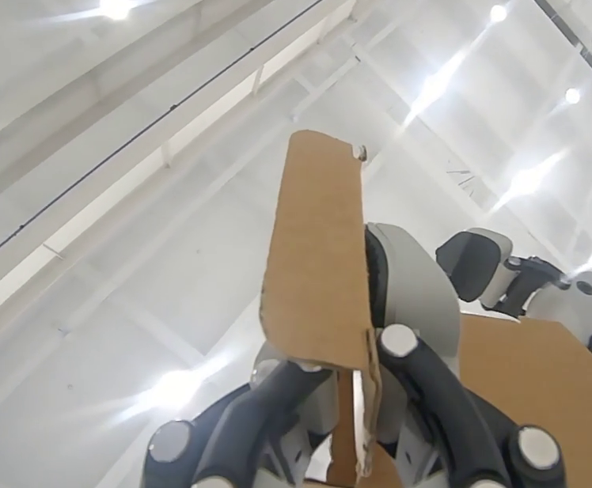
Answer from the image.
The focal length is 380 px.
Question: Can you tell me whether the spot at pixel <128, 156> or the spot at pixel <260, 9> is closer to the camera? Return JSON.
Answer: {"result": "spot at pixel <128, 156>"}

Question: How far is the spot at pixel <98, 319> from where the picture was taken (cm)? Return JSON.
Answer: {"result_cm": 386}

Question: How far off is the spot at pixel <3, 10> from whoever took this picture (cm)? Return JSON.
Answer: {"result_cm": 353}

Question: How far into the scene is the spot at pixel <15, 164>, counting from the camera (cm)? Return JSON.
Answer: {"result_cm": 367}

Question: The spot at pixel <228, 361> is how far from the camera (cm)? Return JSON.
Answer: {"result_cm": 387}

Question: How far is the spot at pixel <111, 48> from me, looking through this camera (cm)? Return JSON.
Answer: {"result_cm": 378}

